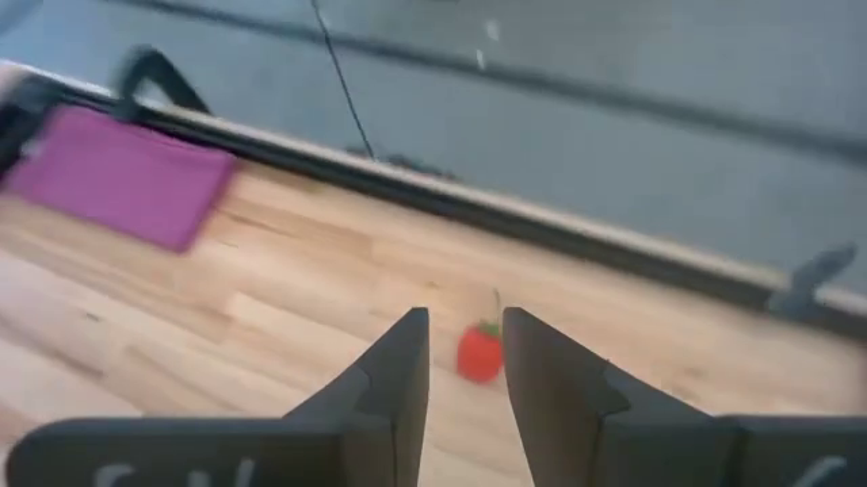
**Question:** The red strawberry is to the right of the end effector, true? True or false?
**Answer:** True

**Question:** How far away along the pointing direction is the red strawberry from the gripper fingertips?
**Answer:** Roughly 19.0 cm

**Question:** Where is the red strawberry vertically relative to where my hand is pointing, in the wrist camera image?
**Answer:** 13.4 cm down

